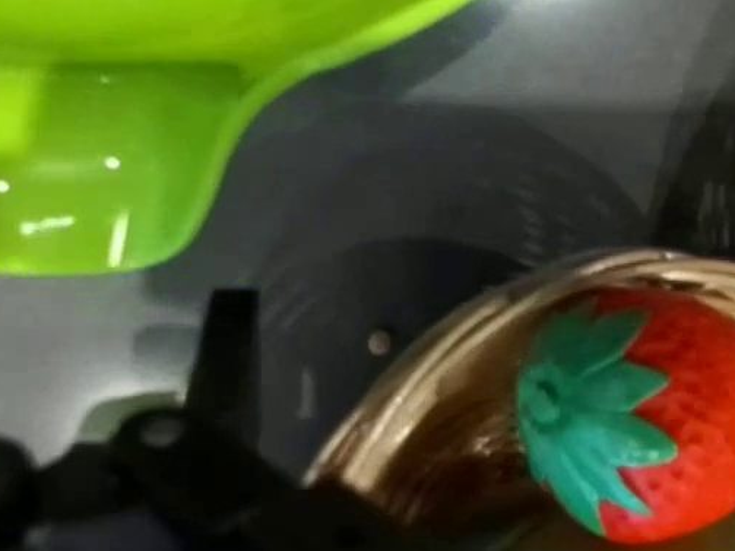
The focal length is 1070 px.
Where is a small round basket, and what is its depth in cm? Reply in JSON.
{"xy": [455, 493], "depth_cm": 23.8}
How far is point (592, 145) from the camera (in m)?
0.255
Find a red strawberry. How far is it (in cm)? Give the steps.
Pixel: (643, 379)
Edge pixels: (645, 290), (645, 541)
Size in pixels = 541 − 290 = 251 px
Real size ≈ 4.3 cm
Depth = focal length × real size / size in pixels = 1070 × 4.3 / 251 = 18.3 cm
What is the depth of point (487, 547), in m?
0.208
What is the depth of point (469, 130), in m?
0.245
